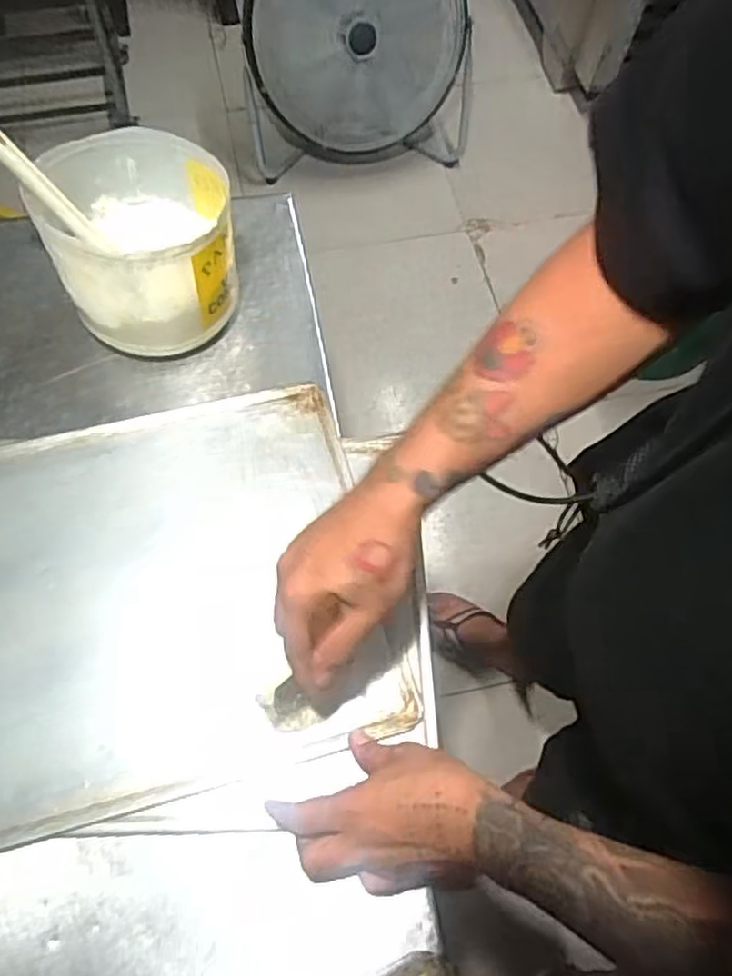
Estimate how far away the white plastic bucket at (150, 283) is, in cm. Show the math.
Edge pixels: (133, 126), (133, 356)
Physical size ≈ 22.2 cm
Size in the image = 356 − 126 = 230 px
Focal length ≈ 670 px
Depth = focal length × physical size / size in the image = 670 × 22.2 / 230 = 64.7 cm
